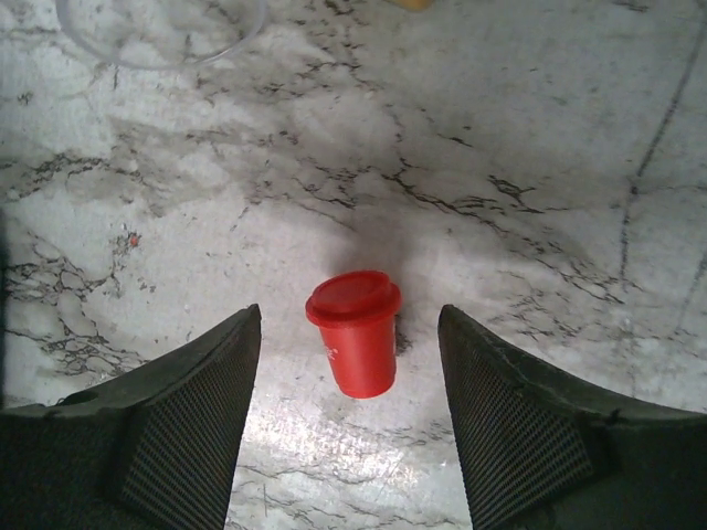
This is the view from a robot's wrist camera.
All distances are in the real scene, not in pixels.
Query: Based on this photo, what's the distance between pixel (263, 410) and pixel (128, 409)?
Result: 143 mm
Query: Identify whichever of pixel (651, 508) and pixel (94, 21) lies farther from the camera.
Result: pixel (94, 21)
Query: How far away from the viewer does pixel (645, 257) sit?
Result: 163 mm
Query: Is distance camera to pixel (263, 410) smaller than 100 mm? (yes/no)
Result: no
